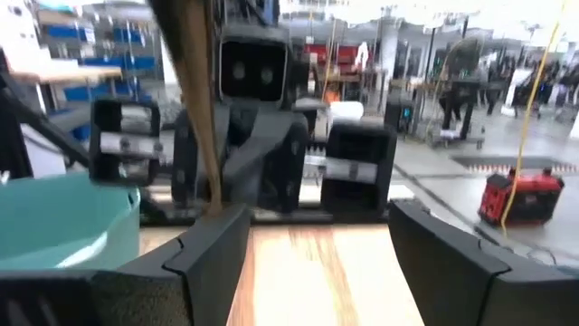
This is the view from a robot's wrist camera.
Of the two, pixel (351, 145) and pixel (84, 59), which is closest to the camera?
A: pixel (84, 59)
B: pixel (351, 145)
B
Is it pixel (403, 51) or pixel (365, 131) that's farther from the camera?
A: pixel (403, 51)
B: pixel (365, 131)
A
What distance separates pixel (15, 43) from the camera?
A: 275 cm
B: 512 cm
A
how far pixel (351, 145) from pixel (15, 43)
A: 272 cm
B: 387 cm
B
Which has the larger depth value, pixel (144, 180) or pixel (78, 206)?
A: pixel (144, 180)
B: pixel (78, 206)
B
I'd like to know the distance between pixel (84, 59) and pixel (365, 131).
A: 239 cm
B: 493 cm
B
